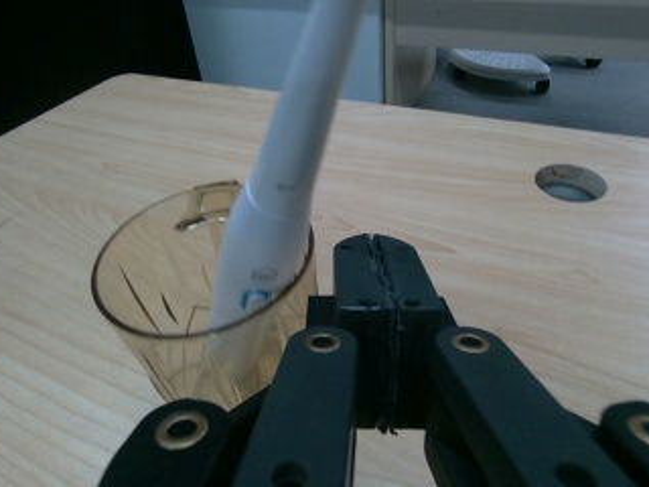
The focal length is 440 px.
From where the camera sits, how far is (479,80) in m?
1.72

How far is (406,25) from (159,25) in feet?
2.46

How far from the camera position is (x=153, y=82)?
55.2 centimetres

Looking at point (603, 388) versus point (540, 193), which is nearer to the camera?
point (603, 388)

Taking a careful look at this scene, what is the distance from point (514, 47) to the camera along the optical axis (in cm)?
118.4

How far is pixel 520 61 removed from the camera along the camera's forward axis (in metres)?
1.59

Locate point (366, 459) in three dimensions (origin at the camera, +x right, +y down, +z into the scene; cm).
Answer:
(1.8, 9.5, 19.3)

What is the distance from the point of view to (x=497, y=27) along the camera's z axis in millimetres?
1169

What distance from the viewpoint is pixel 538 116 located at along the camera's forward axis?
1.48 metres

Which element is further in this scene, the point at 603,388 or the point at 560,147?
the point at 560,147

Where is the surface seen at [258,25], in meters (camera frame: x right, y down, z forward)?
(-0.204, -0.676, 1.366)

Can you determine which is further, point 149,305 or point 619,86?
point 619,86

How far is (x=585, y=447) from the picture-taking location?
50 millimetres

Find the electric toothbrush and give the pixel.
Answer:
(280, 191)

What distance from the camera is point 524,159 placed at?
1.156 ft

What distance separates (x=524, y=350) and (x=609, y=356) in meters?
0.04

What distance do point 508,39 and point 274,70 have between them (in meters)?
0.71

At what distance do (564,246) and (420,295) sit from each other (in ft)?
0.76

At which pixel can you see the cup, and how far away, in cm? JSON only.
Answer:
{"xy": [171, 305], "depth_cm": 19.2}
